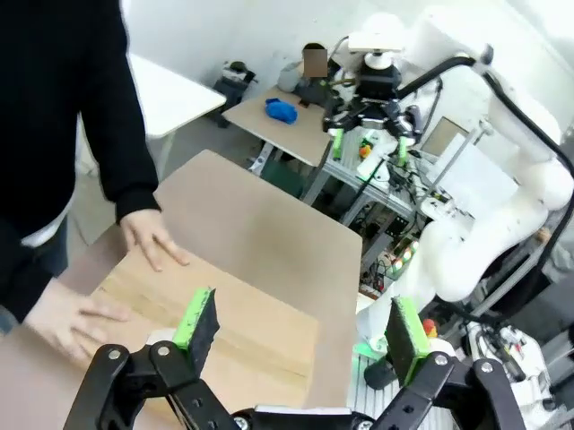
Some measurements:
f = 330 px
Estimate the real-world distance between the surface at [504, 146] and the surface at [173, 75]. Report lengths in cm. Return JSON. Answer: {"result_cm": 298}
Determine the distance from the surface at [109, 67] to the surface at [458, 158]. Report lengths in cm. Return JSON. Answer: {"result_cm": 181}
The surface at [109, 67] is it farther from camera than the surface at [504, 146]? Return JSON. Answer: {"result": false}
